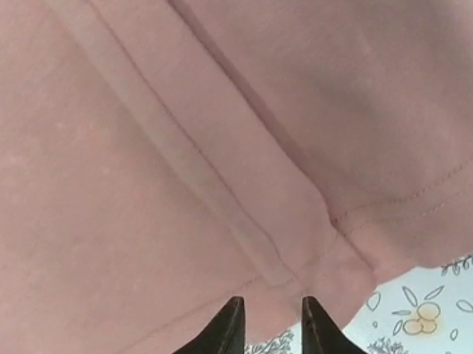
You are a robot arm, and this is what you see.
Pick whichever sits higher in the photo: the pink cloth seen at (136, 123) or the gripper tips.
The pink cloth seen at (136, 123).
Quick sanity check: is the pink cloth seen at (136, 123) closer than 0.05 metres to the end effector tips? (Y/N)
N.
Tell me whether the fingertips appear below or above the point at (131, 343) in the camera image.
Above.
